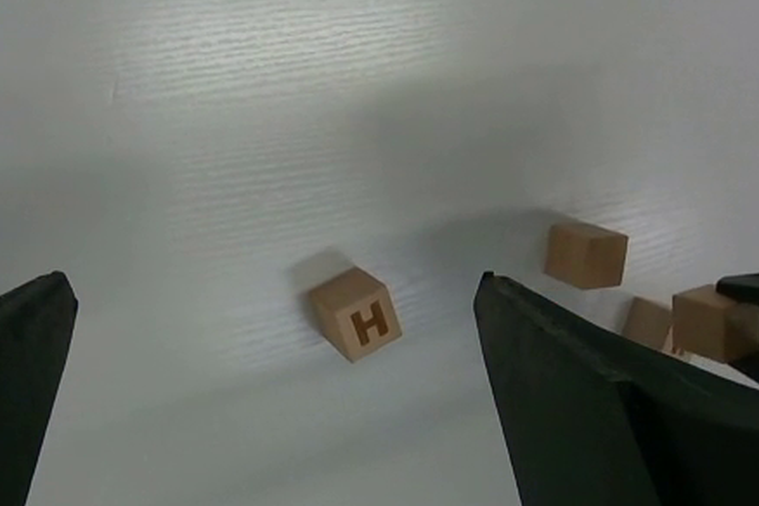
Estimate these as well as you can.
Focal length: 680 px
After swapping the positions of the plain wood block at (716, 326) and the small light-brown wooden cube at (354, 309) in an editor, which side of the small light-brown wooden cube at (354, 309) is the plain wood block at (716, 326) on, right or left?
left
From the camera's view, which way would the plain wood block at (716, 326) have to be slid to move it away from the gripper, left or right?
right
